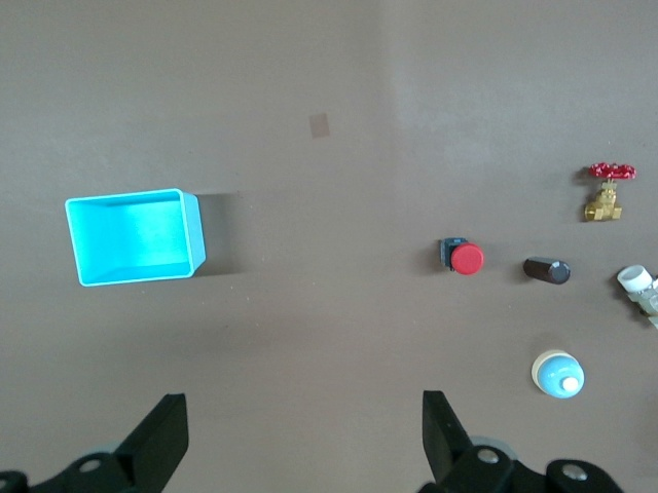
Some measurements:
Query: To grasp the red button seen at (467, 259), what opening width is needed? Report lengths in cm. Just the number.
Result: 3.7
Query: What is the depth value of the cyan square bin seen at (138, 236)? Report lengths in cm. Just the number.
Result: 55.3
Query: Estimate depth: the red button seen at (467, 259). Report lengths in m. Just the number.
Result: 0.472
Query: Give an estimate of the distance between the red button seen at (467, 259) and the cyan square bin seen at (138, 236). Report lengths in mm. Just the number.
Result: 439
